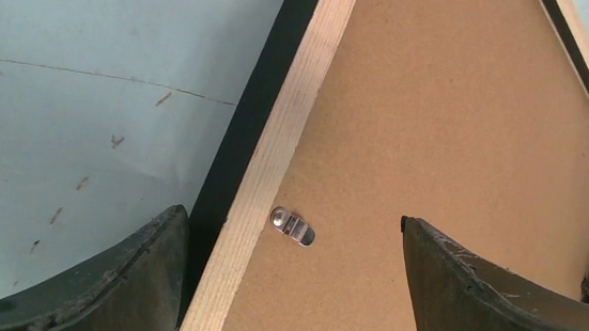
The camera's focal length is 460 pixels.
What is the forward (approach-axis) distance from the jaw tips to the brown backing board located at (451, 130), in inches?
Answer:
About 4 inches
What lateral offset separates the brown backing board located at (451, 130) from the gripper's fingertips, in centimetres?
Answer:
Right by 8 centimetres
